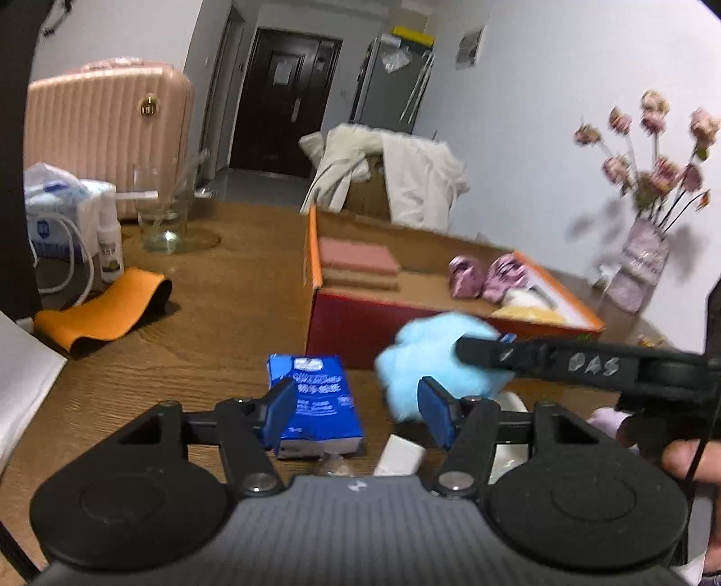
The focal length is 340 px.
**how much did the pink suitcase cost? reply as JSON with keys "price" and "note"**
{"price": null, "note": "can't tell the price from the photo"}

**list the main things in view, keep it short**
gripper, table, open box, suitcase, blue pack, light blue cloth, dried flowers in a vase, glass, orange strip, draped white cloth, door

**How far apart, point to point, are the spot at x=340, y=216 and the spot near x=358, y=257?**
Approximately 6.9 cm.

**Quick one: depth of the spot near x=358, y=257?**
Around 40.1 cm.

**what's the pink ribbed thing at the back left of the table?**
a hard-shell suitcase

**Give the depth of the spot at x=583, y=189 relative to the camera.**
The camera is 94.0 cm from the spot at x=583, y=189.

